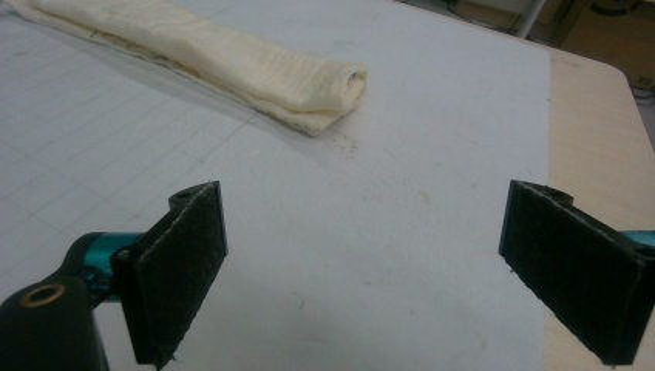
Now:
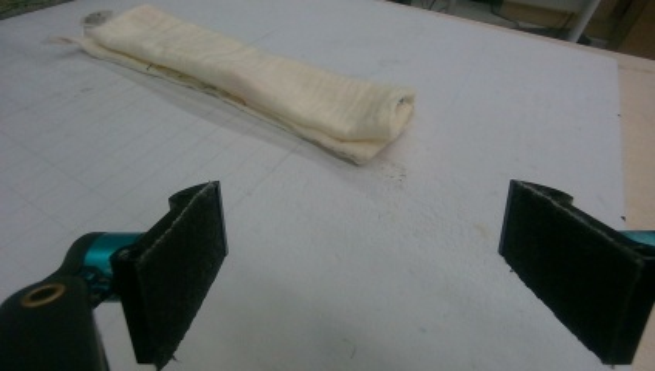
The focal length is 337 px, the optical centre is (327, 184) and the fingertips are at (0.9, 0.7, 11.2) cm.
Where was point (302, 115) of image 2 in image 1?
[256, 86]
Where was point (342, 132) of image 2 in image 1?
[296, 104]
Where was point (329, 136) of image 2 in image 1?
[283, 108]
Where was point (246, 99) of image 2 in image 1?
[199, 70]
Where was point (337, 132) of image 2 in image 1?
[291, 103]
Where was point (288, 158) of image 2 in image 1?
[241, 129]
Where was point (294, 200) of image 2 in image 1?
[247, 167]
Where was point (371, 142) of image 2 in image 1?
[324, 114]
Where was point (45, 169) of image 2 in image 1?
out of view
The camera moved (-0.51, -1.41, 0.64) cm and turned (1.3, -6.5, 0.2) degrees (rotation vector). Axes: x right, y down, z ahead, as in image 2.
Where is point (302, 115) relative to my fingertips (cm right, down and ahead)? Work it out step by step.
In image 1: (256, 86)
Lens distortion: small
Without the rotation = (256, 86) rotated by (-1.3, 6.5, -0.2) degrees = (295, 96)
Disparity in y = 96 - 115 = -19 px
Pixels from centre = 96 - 184 = -88 px
Depth = (focal length * move down - pixels from centre * move ahead) / disparity = (337 * (-1.41) - (-88) * 0.64) / (-19) = (-475.17 - (-56.32)) / (-19) = -418.85 / (-19) = 22.0 cm
Right of the camera = (x - centre x) * depth / focal length = (302 - 327) * 22.0 / 337 = -1.6 cm
Down from the camera = (y - centre y) * depth / focal length = (115 - 184) * 22.0 / 337 = -4.5 cm
Offset = (right, down, depth) - fingertips = (-1.6, -4.5, 22.0) - (0.9, 0.7, 11.2) = (-2.5, -5.2, 10.8) cm
Is that point where the fingertips would close? no
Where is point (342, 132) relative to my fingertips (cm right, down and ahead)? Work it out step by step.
In image 1: (296, 104)
Lens distortion: small
Without the rotation = (296, 104) rotated by (-1.3, 6.5, -0.2) degrees = (334, 112)
Disparity in y = 112 - 132 = -20 px
Pixels from centre = 112 - 184 = -72 px
Depth = (focal length * move down - pixels from centre * move ahead) / disparity = (337 * (-1.41) - (-72) * 0.64) / (-20) = (-475.17 - (-46.08)) / (-20) = -429.09 / (-20) = 21.5 cm
Right of the camera = (x - centre x) * depth / focal length = (342 - 327) * 21.5 / 337 = 1.0 cm
Down from the camera = (y - centre y) * depth / focal length = (132 - 184) * 21.5 / 337 = -3.3 cm
Offset = (right, down, depth) - fingertips = (1.0, -3.3, 21.5) - (0.9, 0.7, 11.2) = (0.1, -4.0, 10.3) cm
Is that point where the fingertips would close? no
